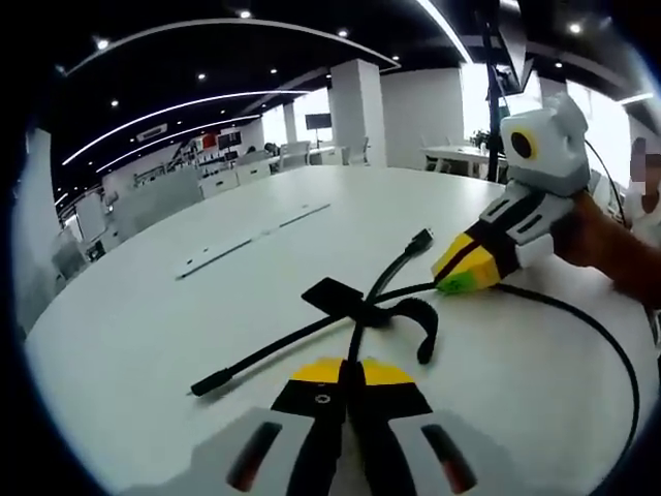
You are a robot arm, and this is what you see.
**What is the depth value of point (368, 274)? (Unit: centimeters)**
20.7 centimeters

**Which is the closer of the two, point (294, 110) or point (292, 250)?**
point (292, 250)

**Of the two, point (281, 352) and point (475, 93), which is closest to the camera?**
point (281, 352)

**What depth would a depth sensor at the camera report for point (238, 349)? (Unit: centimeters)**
13.8 centimeters

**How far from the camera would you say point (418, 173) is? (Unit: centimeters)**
64.8 centimeters

